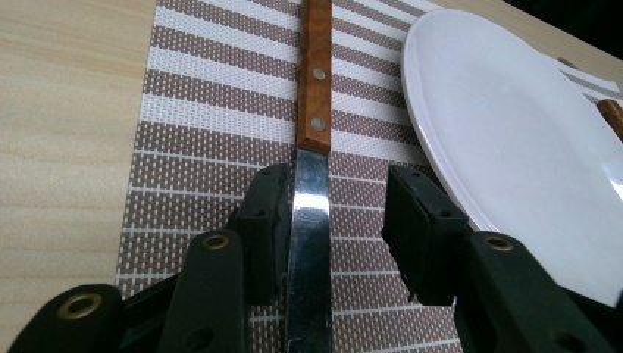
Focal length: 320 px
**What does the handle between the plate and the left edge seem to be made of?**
Brown wood

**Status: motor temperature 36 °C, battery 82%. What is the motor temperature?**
36 °C

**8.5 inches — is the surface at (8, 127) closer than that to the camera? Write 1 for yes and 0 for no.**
1

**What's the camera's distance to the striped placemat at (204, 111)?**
4.6 inches.

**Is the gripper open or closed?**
The gripper is open.

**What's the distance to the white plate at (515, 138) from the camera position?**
7.7 inches.

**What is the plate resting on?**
It is resting on a brown and white striped placemat.

